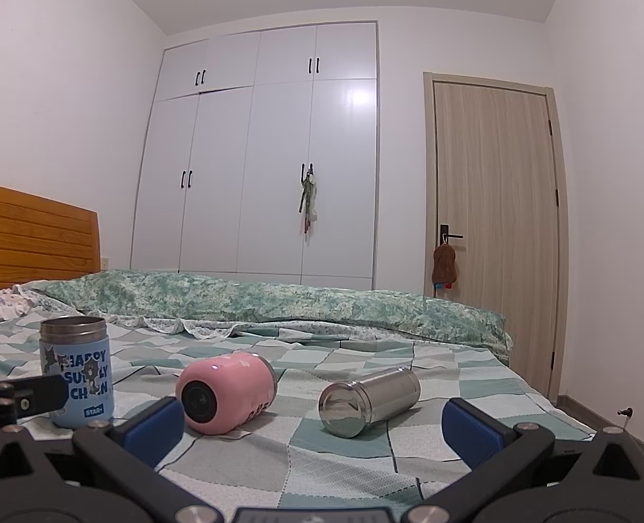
Operator: In this image, which is closer: the spot at x=30, y=36 or the spot at x=262, y=178?
Robot: spot at x=30, y=36
Operator: Could you estimate how far the spot at x=142, y=157 is from the camera? Give it in m. Round it.
Robot: 2.7
Operator: please estimate depth for the spot at x=41, y=94
Give it in m. Round it.
Robot: 1.7
Operator: Which lies at a shorter distance from the camera: the spot at x=212, y=168 or the spot at x=5, y=304?
Robot: spot at x=5, y=304
Operator: How far away from the viewer does the spot at x=329, y=96 sit? Give it in m. Round it.
Robot: 2.5
